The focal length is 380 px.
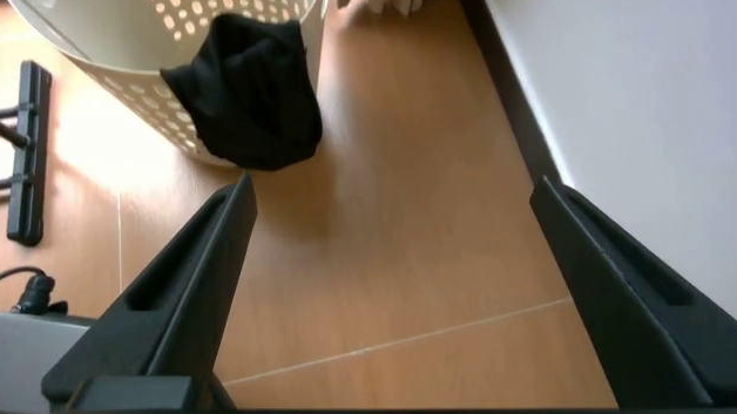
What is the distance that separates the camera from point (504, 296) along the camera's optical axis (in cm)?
69.8

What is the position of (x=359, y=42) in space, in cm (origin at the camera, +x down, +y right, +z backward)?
(-39.9, -2.2, -91.8)

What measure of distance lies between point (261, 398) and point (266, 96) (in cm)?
46.9

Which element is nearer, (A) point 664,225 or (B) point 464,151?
(A) point 664,225

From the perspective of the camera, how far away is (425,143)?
833 millimetres

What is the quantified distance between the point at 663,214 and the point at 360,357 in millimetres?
527

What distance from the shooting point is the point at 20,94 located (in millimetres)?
783

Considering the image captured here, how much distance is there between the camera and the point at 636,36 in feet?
1.797

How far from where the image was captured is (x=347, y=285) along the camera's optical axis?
2.273ft

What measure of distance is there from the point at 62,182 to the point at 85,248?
0.518 feet

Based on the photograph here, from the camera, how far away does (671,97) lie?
52.2cm

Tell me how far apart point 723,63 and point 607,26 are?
18.2cm

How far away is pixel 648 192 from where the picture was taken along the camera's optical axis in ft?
1.938

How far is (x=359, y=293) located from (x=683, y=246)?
0.510 metres

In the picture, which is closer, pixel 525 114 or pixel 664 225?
pixel 664 225

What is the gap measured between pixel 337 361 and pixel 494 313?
291 mm

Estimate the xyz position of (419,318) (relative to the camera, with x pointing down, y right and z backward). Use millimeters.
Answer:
(197, 90, -671)

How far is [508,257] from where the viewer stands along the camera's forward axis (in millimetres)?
733

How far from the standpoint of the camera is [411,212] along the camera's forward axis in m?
0.764

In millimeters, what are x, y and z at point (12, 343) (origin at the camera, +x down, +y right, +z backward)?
(152, -398, -413)

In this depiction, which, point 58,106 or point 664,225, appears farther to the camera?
point 58,106
